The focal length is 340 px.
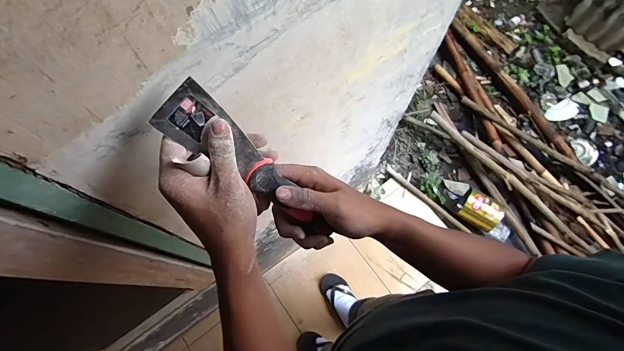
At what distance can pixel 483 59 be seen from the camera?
202.1 cm

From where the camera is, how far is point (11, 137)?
0.763ft

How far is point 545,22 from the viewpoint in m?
2.108

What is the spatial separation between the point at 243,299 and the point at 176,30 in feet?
0.746

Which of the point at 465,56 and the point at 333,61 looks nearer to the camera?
the point at 333,61

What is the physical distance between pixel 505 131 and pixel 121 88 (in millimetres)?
1905

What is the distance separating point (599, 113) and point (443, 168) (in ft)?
2.948

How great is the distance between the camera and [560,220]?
5.060 ft

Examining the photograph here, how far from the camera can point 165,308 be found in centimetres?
96.1

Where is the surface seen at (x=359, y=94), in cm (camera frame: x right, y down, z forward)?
(7.9, -13.4, 56.1)

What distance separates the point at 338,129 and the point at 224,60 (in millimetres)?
357

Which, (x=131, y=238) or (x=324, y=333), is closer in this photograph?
(x=131, y=238)

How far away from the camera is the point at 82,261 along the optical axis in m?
0.429

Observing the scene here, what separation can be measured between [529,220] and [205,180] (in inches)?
68.34

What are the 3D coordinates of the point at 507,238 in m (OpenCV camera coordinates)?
(0.923, 0.298, 1.605)

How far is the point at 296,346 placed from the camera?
141.2 cm

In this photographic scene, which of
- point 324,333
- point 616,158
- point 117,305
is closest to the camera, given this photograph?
point 117,305

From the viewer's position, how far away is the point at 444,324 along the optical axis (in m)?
0.315

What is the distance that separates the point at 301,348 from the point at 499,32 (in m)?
2.114

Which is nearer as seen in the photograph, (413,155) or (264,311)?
(264,311)

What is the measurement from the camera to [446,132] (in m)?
1.807

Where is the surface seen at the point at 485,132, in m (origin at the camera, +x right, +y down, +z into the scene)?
(0.900, -0.224, 1.766)

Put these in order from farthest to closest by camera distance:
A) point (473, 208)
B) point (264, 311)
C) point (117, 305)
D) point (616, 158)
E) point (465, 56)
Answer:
point (465, 56)
point (616, 158)
point (473, 208)
point (117, 305)
point (264, 311)
